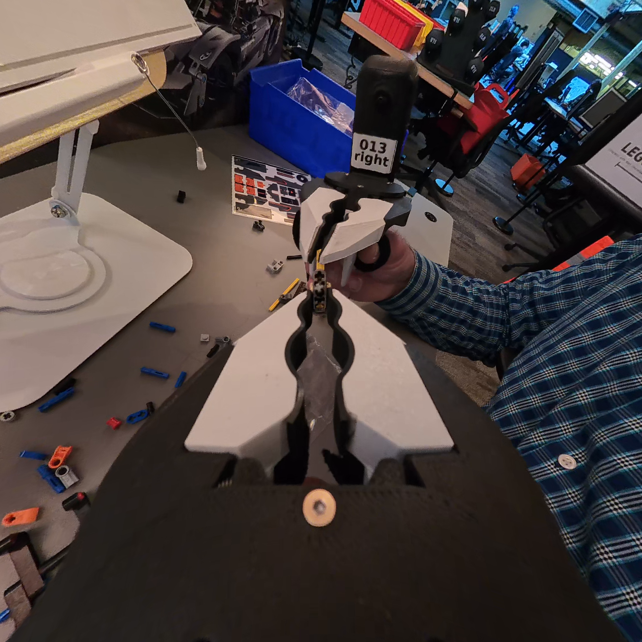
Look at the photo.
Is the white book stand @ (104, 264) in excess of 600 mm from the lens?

no

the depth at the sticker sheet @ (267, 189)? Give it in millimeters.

469 mm

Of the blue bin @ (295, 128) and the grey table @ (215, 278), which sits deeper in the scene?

the blue bin

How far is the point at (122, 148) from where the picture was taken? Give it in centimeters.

39.0 cm

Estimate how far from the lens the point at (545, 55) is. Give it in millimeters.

1881 mm

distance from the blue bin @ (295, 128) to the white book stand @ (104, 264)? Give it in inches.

15.5 in

